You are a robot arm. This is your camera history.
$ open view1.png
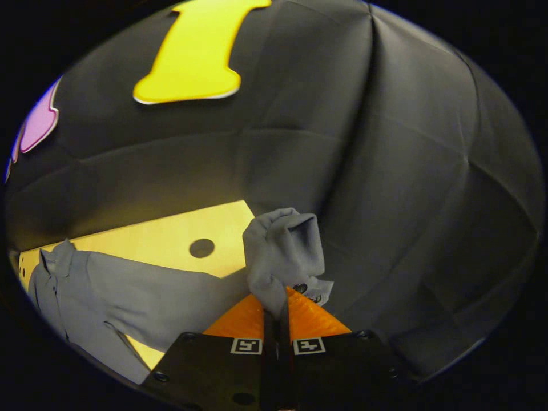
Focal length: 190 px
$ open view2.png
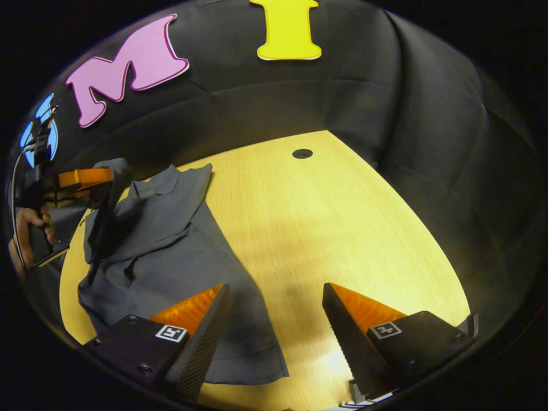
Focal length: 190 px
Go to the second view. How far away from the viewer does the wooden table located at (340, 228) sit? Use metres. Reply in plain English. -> As far as I can tell, the wooden table located at (340, 228) is 0.288m from the camera.
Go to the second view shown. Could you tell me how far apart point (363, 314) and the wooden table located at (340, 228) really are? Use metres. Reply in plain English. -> The 3D distance between point (363, 314) and the wooden table located at (340, 228) comes to 0.216m.
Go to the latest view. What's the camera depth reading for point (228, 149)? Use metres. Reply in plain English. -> The range from the camera to point (228, 149) is 0.561m.
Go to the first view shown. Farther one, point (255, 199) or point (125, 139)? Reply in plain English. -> For point (255, 199) versus point (125, 139), the deeper object is point (255, 199).
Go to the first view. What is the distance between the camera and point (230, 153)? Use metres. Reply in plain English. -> The camera is separated from point (230, 153) by 0.254m.
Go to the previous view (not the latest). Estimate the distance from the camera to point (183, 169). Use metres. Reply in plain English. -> The image puts point (183, 169) at a depth of 0.233m.
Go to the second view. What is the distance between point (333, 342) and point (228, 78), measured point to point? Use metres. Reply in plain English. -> A straight line from point (333, 342) to point (228, 78) would be 0.594m long.
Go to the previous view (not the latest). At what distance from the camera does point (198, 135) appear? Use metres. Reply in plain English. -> In camera coordinates, point (198, 135) has a depth of 0.202m.
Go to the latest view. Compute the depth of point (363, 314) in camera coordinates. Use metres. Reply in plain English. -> Seen from the camera, point (363, 314) lies at a depth of 0.083m.
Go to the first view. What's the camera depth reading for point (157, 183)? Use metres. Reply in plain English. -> Seen from the camera, point (157, 183) lies at a depth of 0.229m.
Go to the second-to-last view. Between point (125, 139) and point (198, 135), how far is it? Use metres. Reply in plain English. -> The segment joining point (198, 135) and point (125, 139) has a length of 0.096m.
